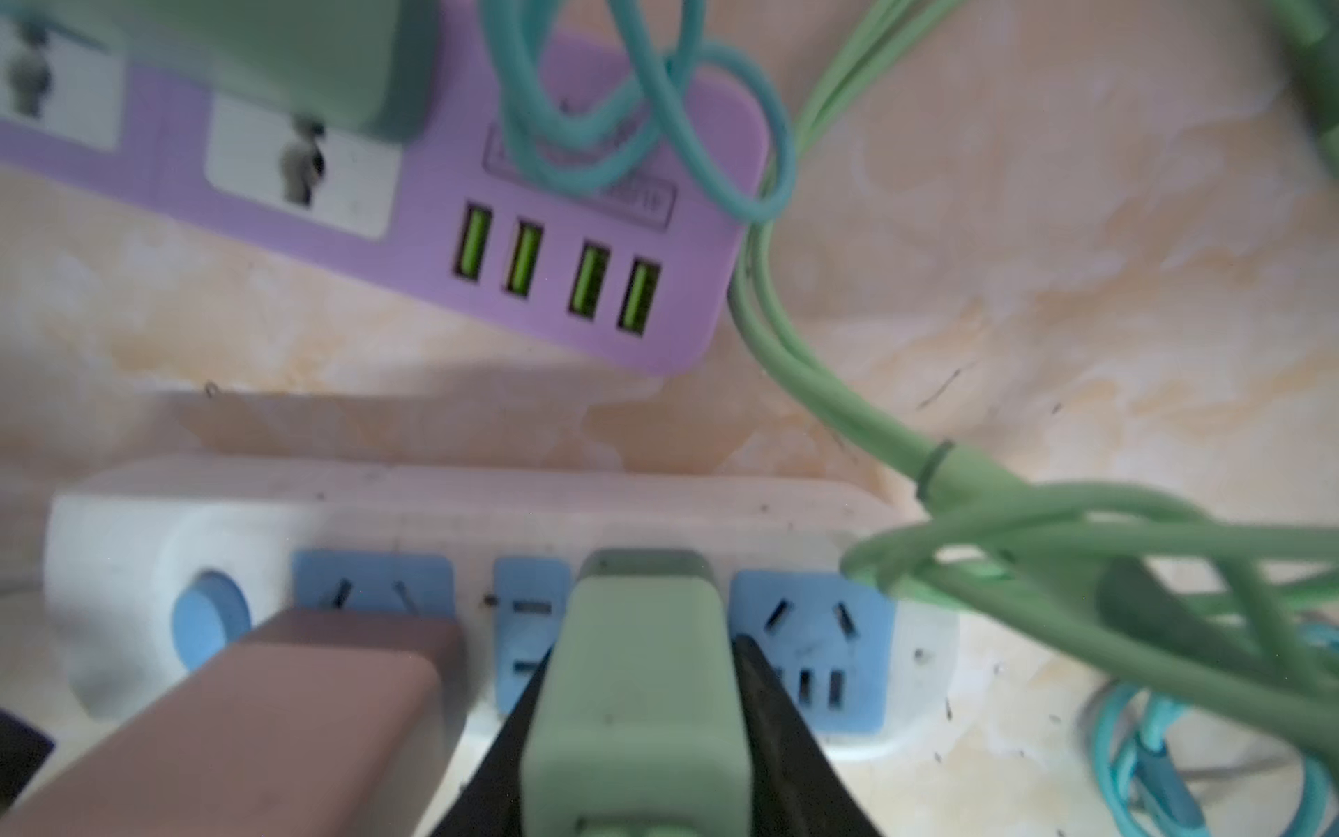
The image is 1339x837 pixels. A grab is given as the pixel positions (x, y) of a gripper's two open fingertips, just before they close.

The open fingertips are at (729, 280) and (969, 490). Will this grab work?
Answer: No

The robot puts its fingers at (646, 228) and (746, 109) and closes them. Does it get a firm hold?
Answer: Yes

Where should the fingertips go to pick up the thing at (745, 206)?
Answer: [[650, 250], [752, 96]]

